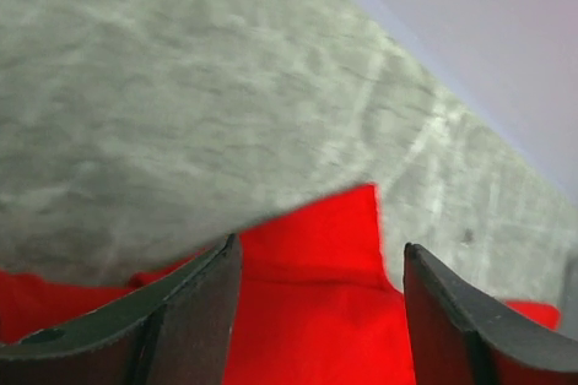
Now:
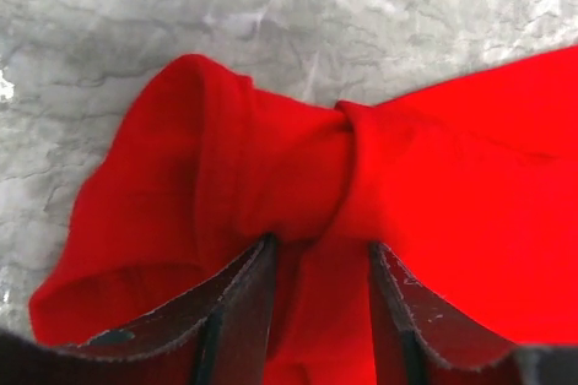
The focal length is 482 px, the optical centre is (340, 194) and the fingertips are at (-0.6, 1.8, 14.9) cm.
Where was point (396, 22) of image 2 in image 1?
[201, 182]
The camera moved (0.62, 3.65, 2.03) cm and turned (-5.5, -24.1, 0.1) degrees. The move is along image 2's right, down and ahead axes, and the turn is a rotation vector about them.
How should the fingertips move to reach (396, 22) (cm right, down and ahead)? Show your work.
Same point in image 1: (201, 182)
Lens distortion: small
Corrected for the turn = (201, 182) rotated by (5.5, 24.1, -0.1) degrees = (408, 136)
Shift in y = 136 - 22 = 114 px
Pixels from centre = 136 - 194 = -58 px
Depth = (focal length * move down - pixels from centre * move ahead) / shift = (482 * 3.65 - (-58) * 2.03) / 114 = (1759.3 - (-117.74)) / 114 = 1877.04 / 114 = 16.5 cm
Right of the camera = (x - centre x) * depth / focal length = (396 - 340) * 16.5 / 482 = 1.9 cm
Down from the camera = (y - centre y) * depth / focal length = (22 - 194) * 16.5 / 482 = -5.9 cm
Offset = (right, down, depth) - fingertips = (1.9, -5.9, 16.5) - (-0.6, 1.8, 14.9) = (2.5, -7.7, 1.6) cm
Would closing now pinch that exact spot? no
